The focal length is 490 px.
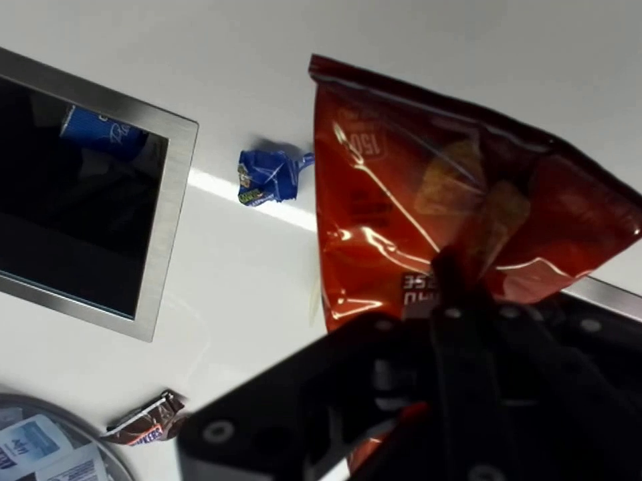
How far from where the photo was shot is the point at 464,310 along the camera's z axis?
0.419 ft

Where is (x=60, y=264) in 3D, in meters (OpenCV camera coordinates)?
(-0.201, 0.019, 0.400)

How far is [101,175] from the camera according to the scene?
0.36 meters

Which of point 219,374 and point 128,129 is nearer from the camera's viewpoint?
point 128,129

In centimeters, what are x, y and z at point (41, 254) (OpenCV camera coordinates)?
(-21.6, 1.1, 40.2)

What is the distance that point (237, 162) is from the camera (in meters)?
0.33

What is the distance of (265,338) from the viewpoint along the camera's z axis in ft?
1.27

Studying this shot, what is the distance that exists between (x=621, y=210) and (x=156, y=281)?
12.76 inches

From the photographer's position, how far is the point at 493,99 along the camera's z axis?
288 millimetres

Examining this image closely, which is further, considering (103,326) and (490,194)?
(103,326)

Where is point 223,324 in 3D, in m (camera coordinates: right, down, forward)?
(-0.076, 0.065, 0.389)

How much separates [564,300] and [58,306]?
1.270 feet

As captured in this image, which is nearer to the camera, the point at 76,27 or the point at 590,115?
the point at 590,115

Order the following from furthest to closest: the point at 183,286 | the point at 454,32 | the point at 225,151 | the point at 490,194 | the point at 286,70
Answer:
the point at 183,286 > the point at 225,151 > the point at 286,70 > the point at 454,32 > the point at 490,194

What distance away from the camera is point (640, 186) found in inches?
11.57

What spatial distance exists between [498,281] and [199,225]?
0.25m

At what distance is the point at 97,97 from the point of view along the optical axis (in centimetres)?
33.2

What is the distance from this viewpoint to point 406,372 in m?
0.12

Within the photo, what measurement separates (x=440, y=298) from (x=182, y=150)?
0.798ft

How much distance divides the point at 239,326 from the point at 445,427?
0.32 metres

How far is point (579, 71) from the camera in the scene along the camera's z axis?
27.4cm

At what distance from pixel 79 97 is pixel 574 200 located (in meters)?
0.31

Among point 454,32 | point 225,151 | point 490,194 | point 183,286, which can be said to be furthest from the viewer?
point 183,286
